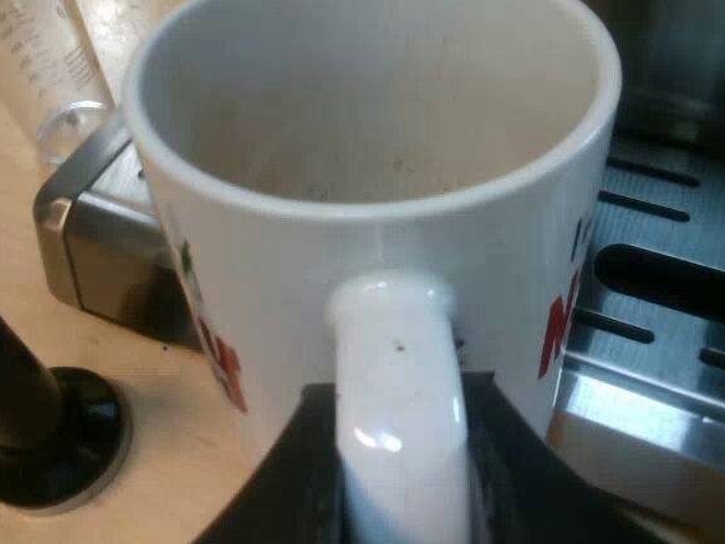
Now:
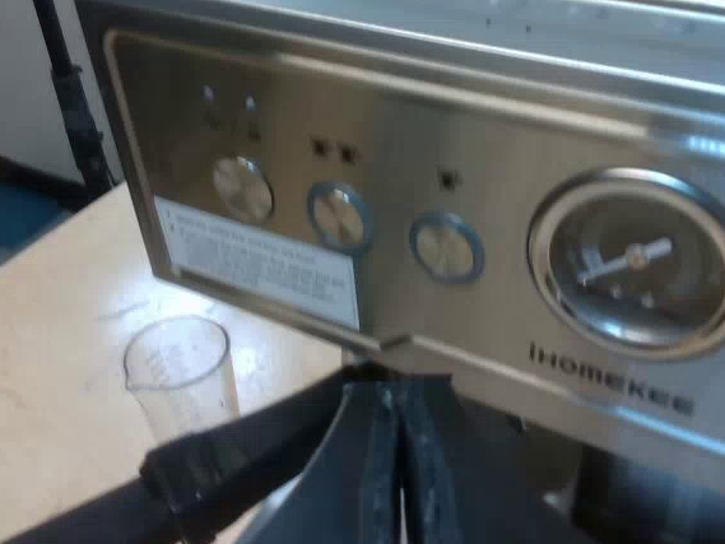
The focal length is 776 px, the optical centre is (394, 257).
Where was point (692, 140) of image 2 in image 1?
out of view
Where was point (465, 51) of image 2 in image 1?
out of view
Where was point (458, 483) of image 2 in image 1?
on the gripper
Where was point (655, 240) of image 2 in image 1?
out of view
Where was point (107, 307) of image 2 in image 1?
out of view
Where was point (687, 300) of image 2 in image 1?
out of view
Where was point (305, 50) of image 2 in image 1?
out of view
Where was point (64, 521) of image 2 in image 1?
out of view
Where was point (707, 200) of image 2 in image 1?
out of view
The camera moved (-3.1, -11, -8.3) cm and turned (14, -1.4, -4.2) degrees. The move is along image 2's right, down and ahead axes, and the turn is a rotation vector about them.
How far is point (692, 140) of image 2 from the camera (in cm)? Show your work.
Same point in image 1: out of view, so can't triangulate
Depth by eye ≈ 14.3 cm
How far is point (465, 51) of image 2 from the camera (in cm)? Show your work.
Same point in image 1: out of view, so can't triangulate
Depth by eye ≈ 15.8 cm
